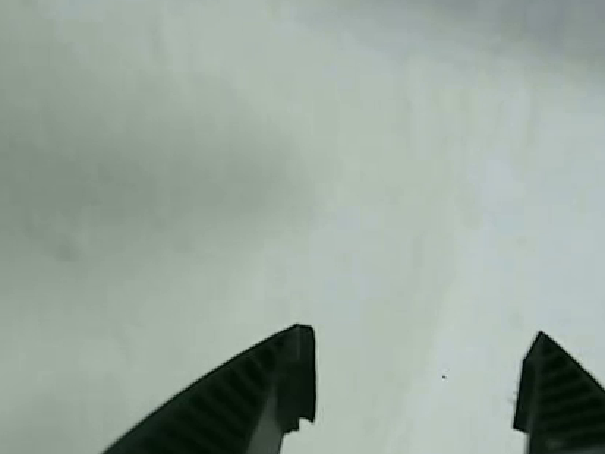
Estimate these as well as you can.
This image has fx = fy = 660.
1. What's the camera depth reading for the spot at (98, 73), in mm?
180 millimeters
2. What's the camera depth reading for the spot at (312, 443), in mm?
187 millimeters
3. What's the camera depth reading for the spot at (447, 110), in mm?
196 millimeters
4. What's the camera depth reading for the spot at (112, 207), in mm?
180 millimeters
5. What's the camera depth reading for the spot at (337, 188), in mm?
190 millimeters
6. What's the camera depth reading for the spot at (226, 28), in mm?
186 millimeters
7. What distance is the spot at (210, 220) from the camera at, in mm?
184 millimeters
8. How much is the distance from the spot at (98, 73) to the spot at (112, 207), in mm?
35 millimeters
